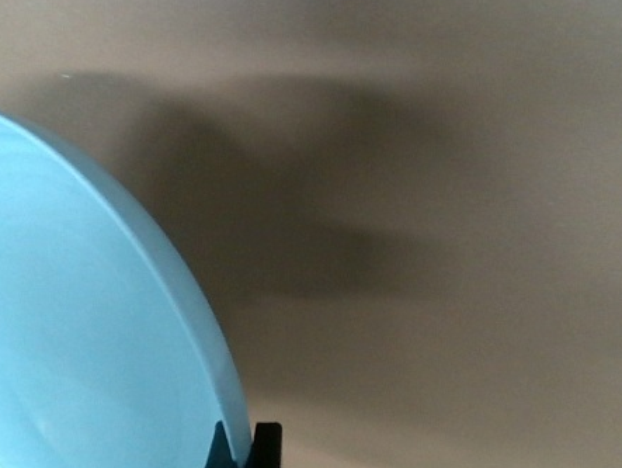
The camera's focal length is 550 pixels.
Can you measure the surface at 478,165 to the surface at 454,127? [cm] Number only.
1.7
Give the depth of the surface at 614,137 relative to the camera. [cm] Number only.
18.3
what's the real distance the surface at 471,49 to the surface at 268,197
[cm] Number only.
9.9
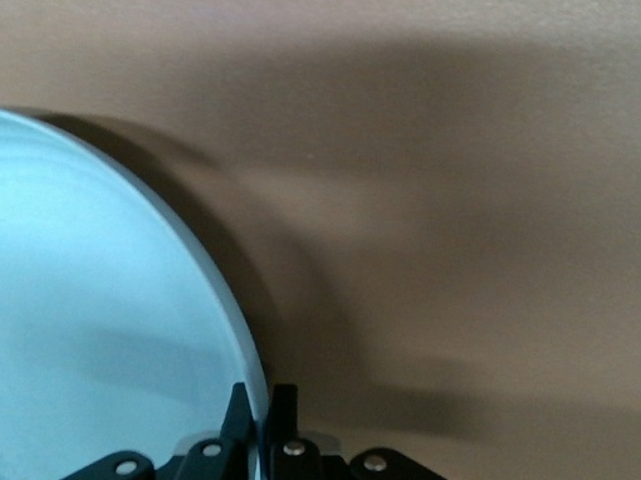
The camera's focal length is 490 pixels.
Can you measure the surface at 54,176 to the surface at 130,254? [cm] Number only.
3.7
Give the depth of the surface at 27,131 relative to the camera. [cm] Number only.
15.4
what's the real distance the surface at 498,160 to the surface at 468,65
[cm] Number only.
2.4
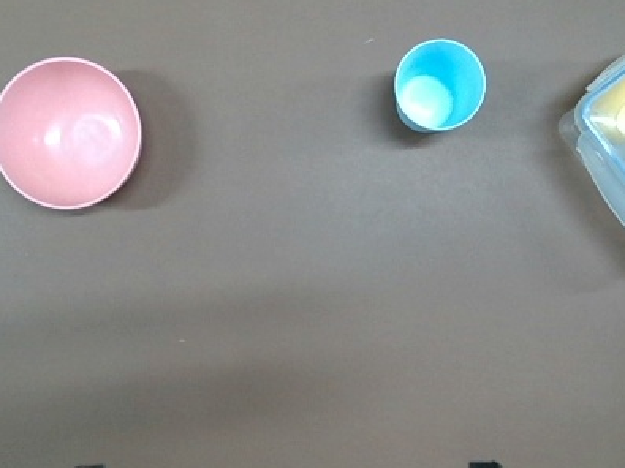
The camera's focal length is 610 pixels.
Can you measure the surface at 345,345 to the surface at 598,37? [cm] Number only.
39.1
Give the depth of the surface at 562,272 relative to the camera. [cm] Number only.
59.5
what's the real distance the surface at 480,222 to the surface at 418,397
[cm] Number only.
18.4
